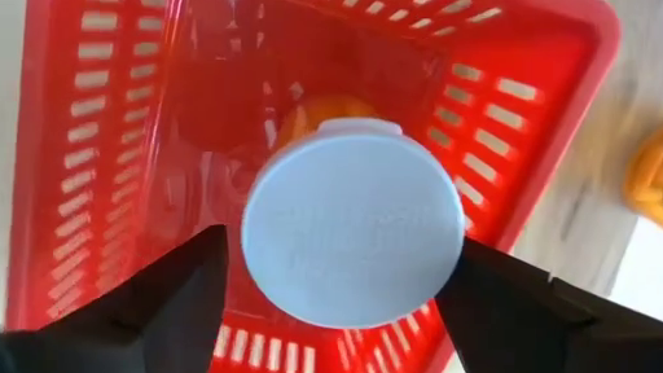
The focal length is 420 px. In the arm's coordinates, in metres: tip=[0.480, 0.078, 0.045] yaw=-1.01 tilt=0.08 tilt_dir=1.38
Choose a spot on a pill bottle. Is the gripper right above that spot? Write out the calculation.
Pill bottle: pixel (351, 236)
Going straight down, the gripper lands at: (335, 240)
Offset right in the picture ~ 0.002 m
Offset up in the picture ~ 0.014 m
Picture right, in the arm's axes = (cos(yaw), sin(yaw)) = (cos(-1.01), sin(-1.01)) = (0.532, -0.847)
Picture up, in the arm's axes = (-sin(yaw), cos(yaw)) = (0.847, 0.532)
Move = offset right * picture right + offset up * picture up = 0.002 * (0.532, -0.847) + 0.014 * (0.847, 0.532) = (0.013, 0.006) m
Target = tip + move = (0.480, 0.078) + (0.013, 0.006) = (0.493, 0.084) m
Length of the move = sqrt(0.013**2 + 0.006**2) = 0.014 m
Lined up (within 0.02 m)? 0.014 < 0.02, so yes
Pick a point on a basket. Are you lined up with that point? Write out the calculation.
Basket: pixel (519, 141)
Going straight down, the gripper lands at: (335, 240)
Offset right in the picture ~ 0.043 m
Offset up in the picture ~ 0.026 m
Picture right, in the arm's axes = (cos(yaw), sin(yaw)) = (cos(-1.01), sin(-1.01)) = (0.532, -0.847)
Picture up, in the arm's axes = (-sin(yaw), cos(yaw)) = (0.847, 0.532)
Move = offset right * picture right + offset up * picture up = 0.043 * (0.532, -0.847) + 0.026 * (0.847, 0.532) = (0.045, -0.023) m
Target = tip + move = (0.480, 0.078) + (0.045, -0.023) = (0.525, 0.055) m
Length of the move = sqrt(0.045**2 + (-0.023)**2) = 0.051 m
Lined up (within 0.02 m)? 0.051 >= 0.02, so no
